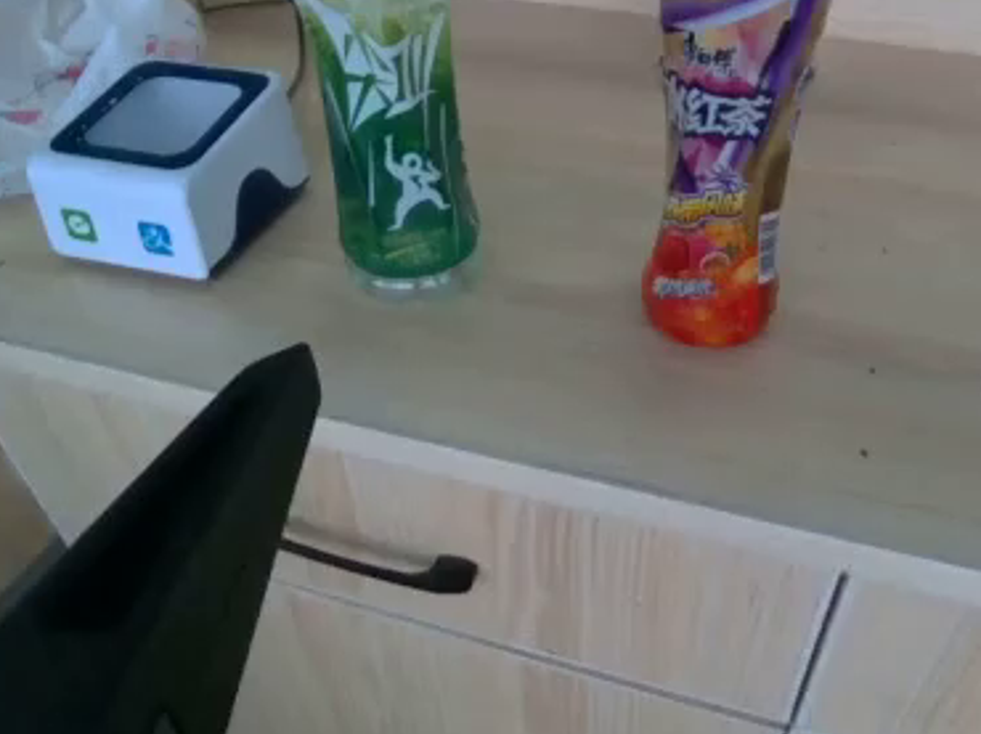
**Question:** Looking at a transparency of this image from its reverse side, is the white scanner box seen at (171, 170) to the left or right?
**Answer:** right

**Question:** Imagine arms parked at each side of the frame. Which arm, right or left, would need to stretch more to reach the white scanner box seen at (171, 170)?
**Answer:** right

